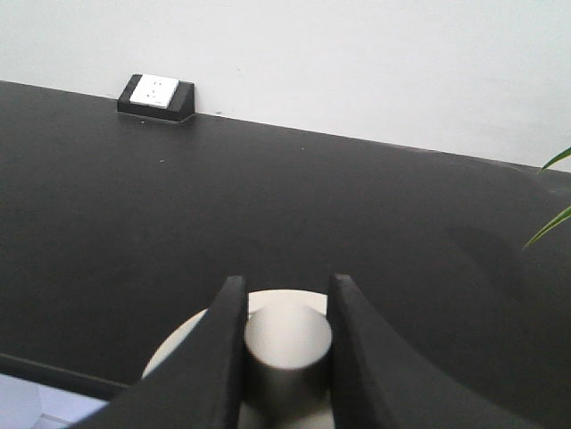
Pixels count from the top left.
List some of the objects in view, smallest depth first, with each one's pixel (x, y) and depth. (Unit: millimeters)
- white round plate: [257, 300]; 307 mm
- green plant: [566, 214]; 557 mm

